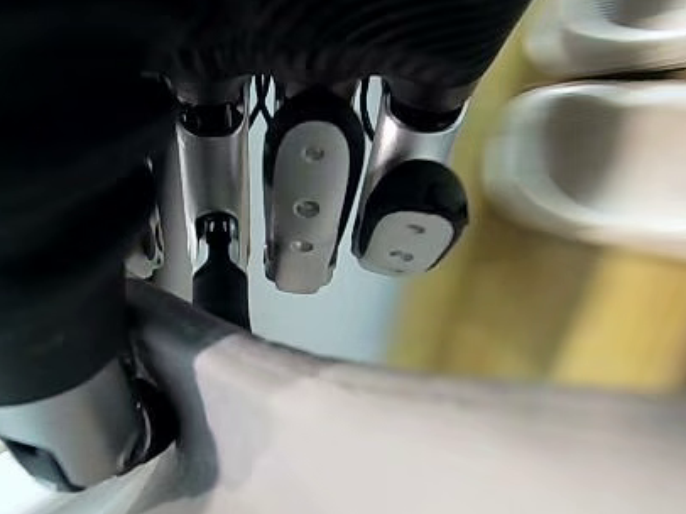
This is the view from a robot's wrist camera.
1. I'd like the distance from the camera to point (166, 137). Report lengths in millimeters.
60 mm
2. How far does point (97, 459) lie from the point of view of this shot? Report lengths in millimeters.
73 mm
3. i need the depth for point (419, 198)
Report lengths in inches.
4.8 in
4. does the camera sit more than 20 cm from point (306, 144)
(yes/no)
no
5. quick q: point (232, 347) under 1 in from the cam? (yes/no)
no
